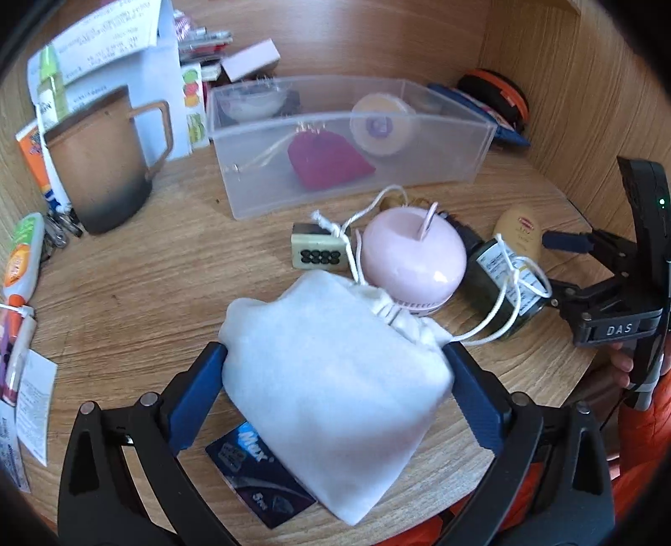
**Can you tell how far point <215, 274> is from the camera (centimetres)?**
approximately 15.1 centimetres

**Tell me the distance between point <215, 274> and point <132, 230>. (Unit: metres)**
approximately 0.106 metres

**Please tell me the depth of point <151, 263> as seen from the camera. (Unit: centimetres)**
approximately 15.0 centimetres

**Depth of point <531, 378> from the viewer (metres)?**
approximately 0.120 metres

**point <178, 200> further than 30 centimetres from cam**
no

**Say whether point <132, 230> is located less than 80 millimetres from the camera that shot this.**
no

